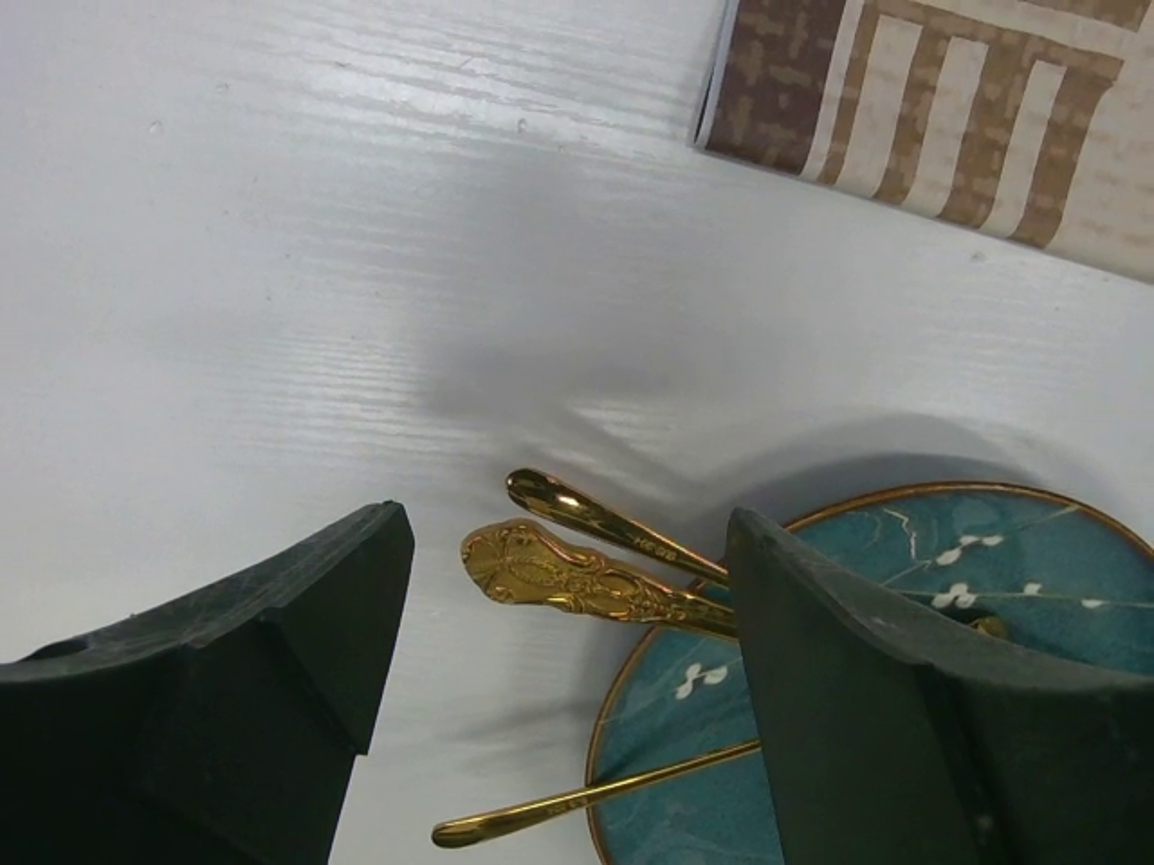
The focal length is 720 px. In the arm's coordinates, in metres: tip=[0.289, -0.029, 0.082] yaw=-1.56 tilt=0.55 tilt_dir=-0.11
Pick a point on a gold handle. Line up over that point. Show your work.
Gold handle: pixel (547, 496)
Spot straight below the gripper: (549, 409)
Offset right in the picture ≈ -0.001 m
Offset up in the picture ≈ -0.013 m
Picture right, in the arm's axes = (cos(yaw), sin(yaw)) = (cos(-1.56), sin(-1.56)) = (0.011, -1.000)
Picture up, in the arm's axes = (-sin(yaw), cos(yaw)) = (1.000, 0.011)
Move = offset right × picture right + offset up × picture up = -0.001 × (0.011, -1.000) + (-0.013) × (1.000, 0.011) = (-0.013, 0.001) m
Target = tip + move = (0.289, -0.029) + (-0.013, 0.001) = (0.276, -0.028) m
Distance to move = √((-0.013)² + 0.001²) = 0.013 m
Lined up before the move (within 0.02 m)? 0.013 < 0.02, so yes
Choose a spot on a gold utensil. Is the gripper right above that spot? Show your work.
Gold utensil: pixel (471, 829)
Spot straight below the gripper: (549, 409)
Offset right in the picture ≈ -0.027 m
Offset up in the picture ≈ -0.133 m
Picture right, in the arm's axes = (cos(yaw), sin(yaw)) = (cos(-1.56), sin(-1.56)) = (0.011, -1.000)
Picture up, in the arm's axes = (-sin(yaw), cos(yaw)) = (1.000, 0.011)
Move = offset right × picture right + offset up × picture up = -0.027 × (0.011, -1.000) + (-0.133) × (1.000, 0.011) = (-0.133, 0.026) m
Target = tip + move = (0.289, -0.029) + (-0.133, 0.026) = (0.156, -0.003) m
Distance to move = √((-0.133)² + 0.026²) = 0.136 m
Lined up (within 0.02 m)? 0.136 ≥ 0.02, so no
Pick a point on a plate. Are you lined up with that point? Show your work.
Plate: pixel (1039, 559)
Spot straight below the gripper: (549, 409)
Offset right in the picture ≈ 0.158 m
Offset up in the picture ≈ -0.049 m
Picture right, in the arm's axes = (cos(yaw), sin(yaw)) = (cos(-1.56), sin(-1.56)) = (0.011, -1.000)
Picture up, in the arm's axes = (-sin(yaw), cos(yaw)) = (1.000, 0.011)
Move = offset right × picture right + offset up × picture up = 0.158 × (0.011, -1.000) + (-0.049) × (1.000, 0.011) = (-0.047, -0.159) m
Target = tip + move = (0.289, -0.029) + (-0.047, -0.159) = (0.242, -0.188) m
Distance to move = √((-0.047)² + (-0.159)²) = 0.166 m
Lined up (within 0.02 m)? 0.166 ≥ 0.02, so no
